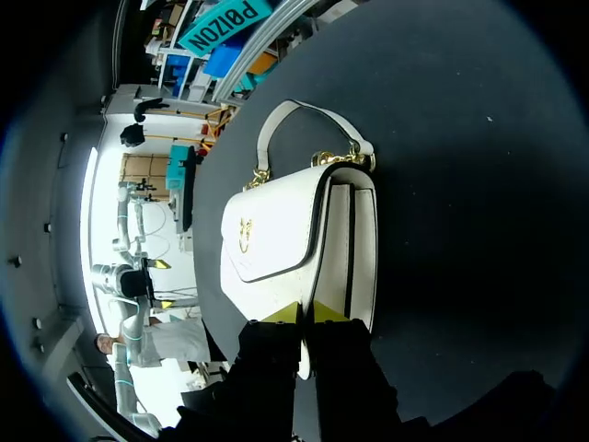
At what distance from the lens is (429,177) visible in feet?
0.344

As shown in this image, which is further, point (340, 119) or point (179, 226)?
point (179, 226)

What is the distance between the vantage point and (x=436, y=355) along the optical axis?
90 mm

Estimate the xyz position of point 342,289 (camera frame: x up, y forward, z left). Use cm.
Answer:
(-3.8, 11.4, -2.4)

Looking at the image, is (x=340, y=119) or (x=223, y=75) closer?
(x=340, y=119)

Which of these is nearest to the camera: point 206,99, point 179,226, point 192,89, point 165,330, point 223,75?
point 223,75

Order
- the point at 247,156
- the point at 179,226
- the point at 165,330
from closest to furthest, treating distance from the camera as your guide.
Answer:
the point at 247,156 → the point at 165,330 → the point at 179,226

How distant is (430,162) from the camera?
0.103m

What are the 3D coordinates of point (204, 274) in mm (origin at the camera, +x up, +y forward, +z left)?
(-163, 607, 347)

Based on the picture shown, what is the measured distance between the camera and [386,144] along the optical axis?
128 mm

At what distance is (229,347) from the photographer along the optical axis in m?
0.447

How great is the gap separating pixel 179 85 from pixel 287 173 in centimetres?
353.1

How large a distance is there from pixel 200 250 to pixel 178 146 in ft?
3.701

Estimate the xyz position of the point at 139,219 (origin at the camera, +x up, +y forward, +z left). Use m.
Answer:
(0.106, 1.731, 1.989)

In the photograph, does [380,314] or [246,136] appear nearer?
[380,314]

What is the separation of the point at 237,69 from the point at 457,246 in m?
0.965

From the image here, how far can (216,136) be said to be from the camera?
296.2 cm

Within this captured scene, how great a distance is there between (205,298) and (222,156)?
20.41 inches

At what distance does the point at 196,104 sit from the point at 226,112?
63.8 centimetres

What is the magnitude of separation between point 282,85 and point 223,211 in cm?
29.5

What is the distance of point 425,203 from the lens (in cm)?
10.8

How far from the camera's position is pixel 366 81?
134 mm

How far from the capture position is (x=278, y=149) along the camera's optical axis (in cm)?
24.1
